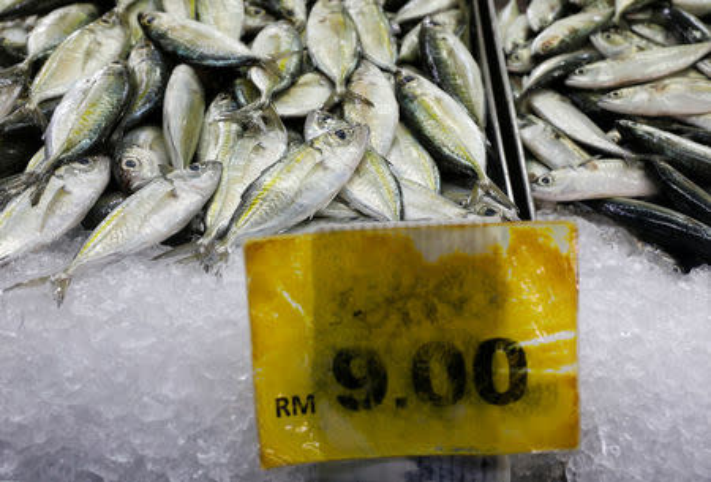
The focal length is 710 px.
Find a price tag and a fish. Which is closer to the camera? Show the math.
Price tag: at (413, 340), depth ≈ 41.7 cm
Fish: at (141, 222), depth ≈ 53.5 cm
Comparison: 41.7 < 53.5
Closer: price tag
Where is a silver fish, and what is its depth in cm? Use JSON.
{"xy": [596, 182], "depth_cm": 64.0}
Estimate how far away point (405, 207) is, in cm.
56.9
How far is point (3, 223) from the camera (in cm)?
54.1
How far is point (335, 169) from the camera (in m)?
0.553
